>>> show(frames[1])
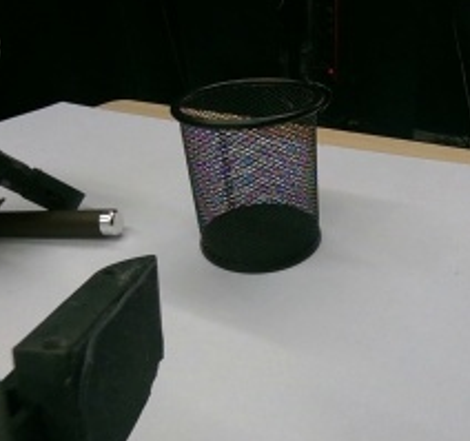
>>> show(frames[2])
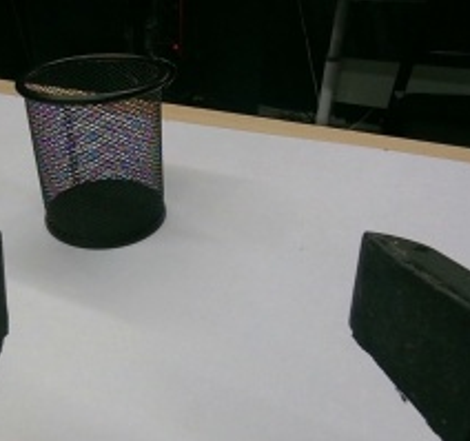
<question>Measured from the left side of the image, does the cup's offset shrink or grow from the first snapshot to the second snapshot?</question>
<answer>Shrink.</answer>
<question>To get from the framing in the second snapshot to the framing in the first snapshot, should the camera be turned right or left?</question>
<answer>Left.</answer>
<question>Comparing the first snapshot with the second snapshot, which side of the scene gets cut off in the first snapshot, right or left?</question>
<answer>Right.</answer>
